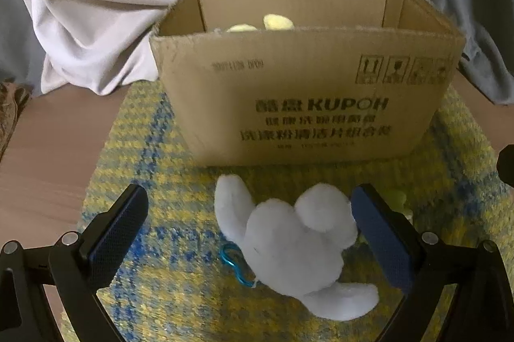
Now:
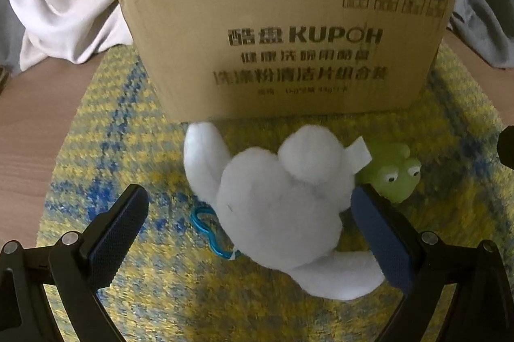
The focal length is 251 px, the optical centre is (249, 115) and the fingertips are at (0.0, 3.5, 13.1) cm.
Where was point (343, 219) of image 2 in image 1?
[345, 257]
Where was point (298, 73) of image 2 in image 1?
[313, 133]
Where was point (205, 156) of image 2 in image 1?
[233, 205]
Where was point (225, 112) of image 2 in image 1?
[248, 160]
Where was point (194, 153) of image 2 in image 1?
[224, 202]
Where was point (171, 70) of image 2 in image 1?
[203, 127]
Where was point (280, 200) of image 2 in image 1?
[295, 243]
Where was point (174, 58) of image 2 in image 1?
[206, 118]
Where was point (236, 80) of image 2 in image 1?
[260, 138]
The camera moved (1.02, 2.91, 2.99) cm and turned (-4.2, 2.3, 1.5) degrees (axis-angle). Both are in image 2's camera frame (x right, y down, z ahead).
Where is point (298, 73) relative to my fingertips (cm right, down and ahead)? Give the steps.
In image 1: (313, 133)
Lens distortion: small
Without the rotation = (313, 133) rotated by (4.2, -2.3, -1.5) degrees = (302, 113)
Disparity in y = 113 - 73 = 40 px
Pixels from centre = 113 - 115 = -2 px
Depth = (focal length * move down - pixels from centre * move ahead) / disparity = (251 * 2.91 - (-2) * 2.99) / 40 = (730.41 - (-5.98)) / 40 = 736.39 / 40 = 18.4 cm
Right of the camera = (x - centre x) * depth / focal length = (298 - 249) * 18.4 / 251 = 3.6 cm
Down from the camera = (y - centre y) * depth / focal length = (73 - 115) * 18.4 / 251 = -3.1 cm
Offset = (right, down, depth) - fingertips = (3.6, -3.1, 18.4) - (0.0, 3.5, 13.1) = (3.6, -6.6, 5.3) cm
Between the fingers? no
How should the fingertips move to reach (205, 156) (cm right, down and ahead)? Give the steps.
In image 1: (233, 205)
Lens distortion: too large to triangulate
Depth ≈ 15.3 cm
Right of the camera ≈ -2.8 cm
Down from the camera ≈ 2.6 cm
Offset = (right, down, depth) - fingertips = (-2.8, 2.6, 15.3) - (0.0, 3.5, 13.1) = (-2.8, -0.9, 2.2) cm
Between the fingers? no
